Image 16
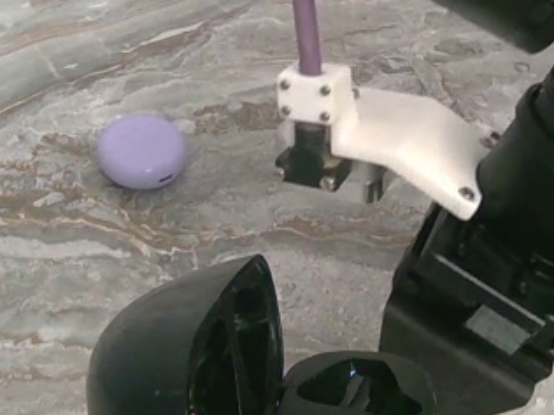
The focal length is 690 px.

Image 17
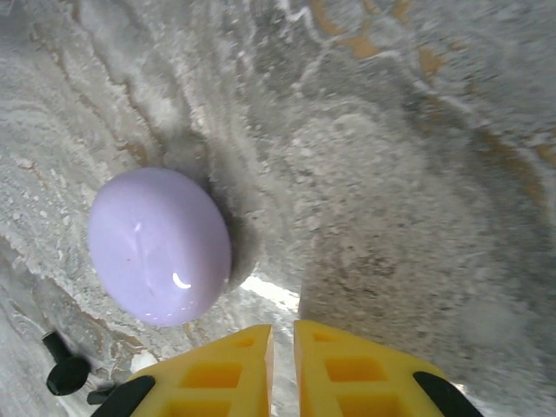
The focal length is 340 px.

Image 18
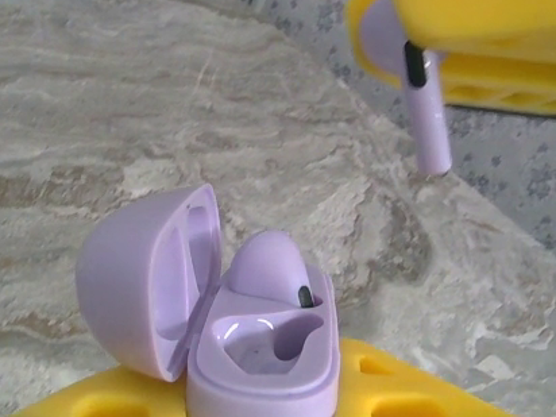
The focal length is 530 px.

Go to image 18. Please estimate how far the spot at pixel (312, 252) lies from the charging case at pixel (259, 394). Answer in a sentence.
The distance from the spot at pixel (312, 252) to the charging case at pixel (259, 394) is 0.341 m.

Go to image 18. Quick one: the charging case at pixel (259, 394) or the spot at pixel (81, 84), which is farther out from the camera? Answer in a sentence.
Comparing the spot at pixel (81, 84) with the charging case at pixel (259, 394), the object at greater depth is the spot at pixel (81, 84).

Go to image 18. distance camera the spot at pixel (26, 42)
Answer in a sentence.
The camera sees the spot at pixel (26, 42) at a depth of 0.421 m.

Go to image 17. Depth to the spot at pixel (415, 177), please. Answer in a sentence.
Relative to the camera, the spot at pixel (415, 177) sits at a depth of 0.078 m.

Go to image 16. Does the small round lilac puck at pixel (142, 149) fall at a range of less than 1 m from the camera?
yes

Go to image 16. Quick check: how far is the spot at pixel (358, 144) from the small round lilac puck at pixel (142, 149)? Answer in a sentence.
A straight line from the spot at pixel (358, 144) to the small round lilac puck at pixel (142, 149) would be 0.194 m long.

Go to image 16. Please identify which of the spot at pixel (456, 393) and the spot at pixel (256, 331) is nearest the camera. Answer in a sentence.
Weighing the spot at pixel (456, 393) against the spot at pixel (256, 331) for camera distance, the nearer is the spot at pixel (256, 331).

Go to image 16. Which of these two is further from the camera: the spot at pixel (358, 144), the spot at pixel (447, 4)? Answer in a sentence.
Of the spot at pixel (358, 144) and the spot at pixel (447, 4), the more distant from the viewpoint is the spot at pixel (358, 144).

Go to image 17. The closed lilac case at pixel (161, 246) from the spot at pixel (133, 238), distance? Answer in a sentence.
The closed lilac case at pixel (161, 246) and the spot at pixel (133, 238) sit about 0.010 m from each other.

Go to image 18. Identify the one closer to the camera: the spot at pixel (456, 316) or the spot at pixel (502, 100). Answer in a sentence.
From the camera's viewpoint, the closer of the spot at pixel (456, 316) and the spot at pixel (502, 100) is the spot at pixel (502, 100).

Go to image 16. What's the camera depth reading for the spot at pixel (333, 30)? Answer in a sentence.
Along the camera's viewing axis, the spot at pixel (333, 30) is 0.523 m out.

